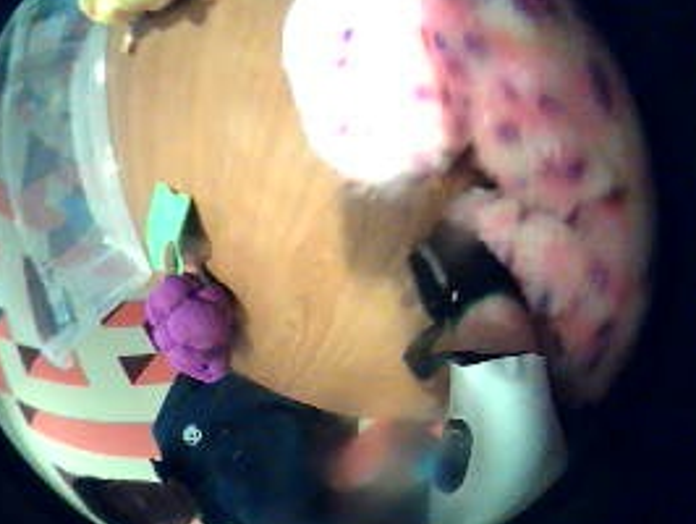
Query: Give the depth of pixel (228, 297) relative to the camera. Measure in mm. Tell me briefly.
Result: The estimated depth of pixel (228, 297) from the camera is 127 mm.
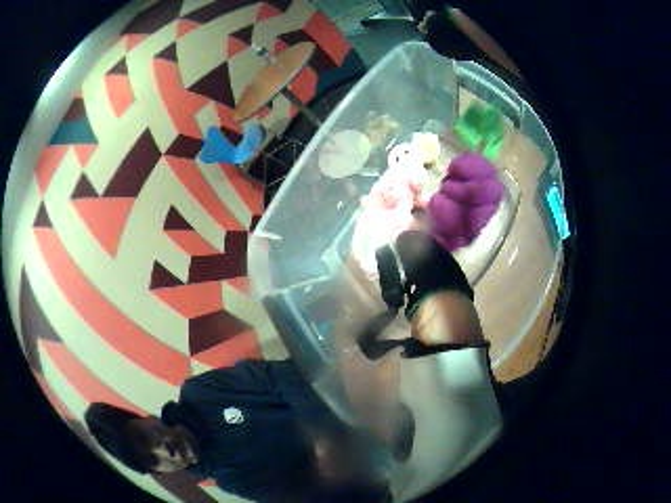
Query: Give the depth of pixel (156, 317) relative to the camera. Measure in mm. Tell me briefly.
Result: The estimated depth of pixel (156, 317) from the camera is 747 mm.
